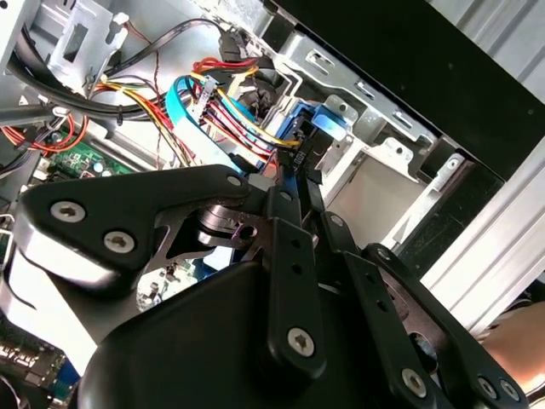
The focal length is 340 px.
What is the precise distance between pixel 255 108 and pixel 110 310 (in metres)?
0.23

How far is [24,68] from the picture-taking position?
7.47 inches

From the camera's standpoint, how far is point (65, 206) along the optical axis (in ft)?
0.23

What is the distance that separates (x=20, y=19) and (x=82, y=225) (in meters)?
0.13

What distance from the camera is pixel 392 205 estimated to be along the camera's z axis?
195 millimetres

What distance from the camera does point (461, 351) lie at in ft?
0.29

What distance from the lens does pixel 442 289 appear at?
1.251ft

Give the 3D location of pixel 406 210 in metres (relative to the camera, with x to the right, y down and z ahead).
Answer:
(0.068, 0.004, 0.169)

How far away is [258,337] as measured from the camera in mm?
67

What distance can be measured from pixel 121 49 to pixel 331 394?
0.31 metres

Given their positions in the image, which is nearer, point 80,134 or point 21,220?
point 21,220

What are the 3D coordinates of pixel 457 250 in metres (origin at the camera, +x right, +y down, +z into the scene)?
(0.205, 0.052, 0.367)

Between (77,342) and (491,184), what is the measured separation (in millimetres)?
173

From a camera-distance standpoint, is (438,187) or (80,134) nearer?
(438,187)

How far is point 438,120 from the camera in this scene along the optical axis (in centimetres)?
14.7

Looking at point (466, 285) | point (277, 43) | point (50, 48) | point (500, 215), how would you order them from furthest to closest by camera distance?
point (466, 285)
point (500, 215)
point (50, 48)
point (277, 43)

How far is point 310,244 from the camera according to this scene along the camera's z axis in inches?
3.73

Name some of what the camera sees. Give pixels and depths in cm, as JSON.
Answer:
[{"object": "blue carrier", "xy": [329, 121], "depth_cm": 15.6}]
